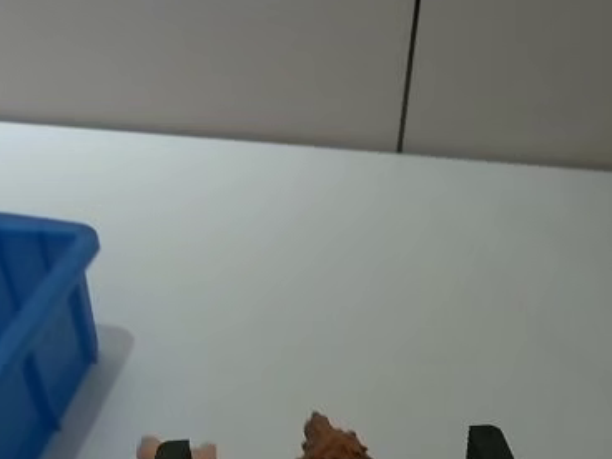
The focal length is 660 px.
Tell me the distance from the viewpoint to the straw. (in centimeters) not visible
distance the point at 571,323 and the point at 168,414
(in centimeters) 24.3
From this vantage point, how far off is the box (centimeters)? 32.1
